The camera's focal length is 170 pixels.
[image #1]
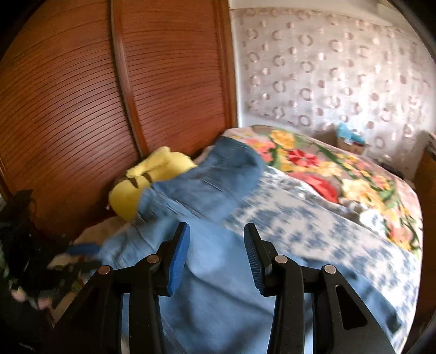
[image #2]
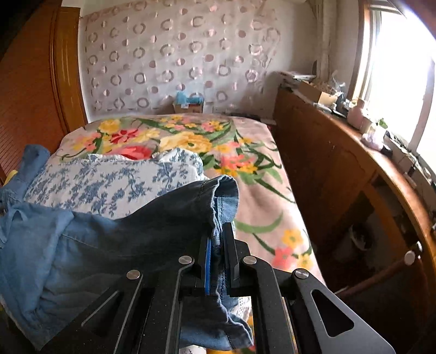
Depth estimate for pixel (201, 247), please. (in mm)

About 81 mm from the camera.

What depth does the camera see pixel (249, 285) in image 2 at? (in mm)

Depth: 59 mm.

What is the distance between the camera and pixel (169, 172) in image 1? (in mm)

Somewhere near 679 mm.

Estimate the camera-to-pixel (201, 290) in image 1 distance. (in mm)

Maybe 268 mm.

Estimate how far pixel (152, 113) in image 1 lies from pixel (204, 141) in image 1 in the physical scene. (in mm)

Roughly 426 mm in a straight line.

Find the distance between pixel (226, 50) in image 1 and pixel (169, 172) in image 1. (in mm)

Looks like 900 mm.

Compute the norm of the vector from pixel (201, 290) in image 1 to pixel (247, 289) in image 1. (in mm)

88 mm or so.

